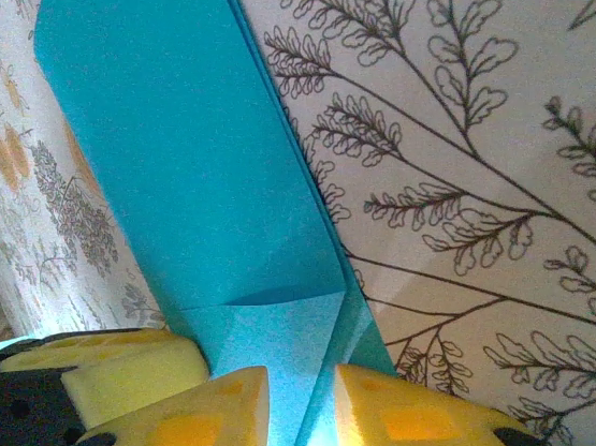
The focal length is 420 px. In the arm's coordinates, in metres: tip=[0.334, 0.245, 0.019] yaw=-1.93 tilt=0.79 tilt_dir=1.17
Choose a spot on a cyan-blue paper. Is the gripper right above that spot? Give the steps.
Cyan-blue paper: pixel (161, 86)
Going straight down, the gripper lands at: (320, 372)
Gap right in the picture ~ -0.049 m
Gap up in the picture ~ 0.062 m
Picture right, in the arm's axes = (cos(yaw), sin(yaw)) = (cos(-1.93), sin(-1.93)) = (-0.352, -0.936)
Picture up, in the arm's axes = (-sin(yaw), cos(yaw)) = (0.936, -0.352)
Move = gap right * picture right + gap up * picture up = -0.049 * (-0.352, -0.936) + 0.062 * (0.936, -0.352) = (0.075, 0.024) m
Target = tip + move = (0.334, 0.245) + (0.075, 0.024) = (0.409, 0.269) m
Length of the move = sqrt(0.075**2 + 0.024**2) = 0.079 m
Lined up (within 0.02 m)? 0.079 >= 0.02, so no
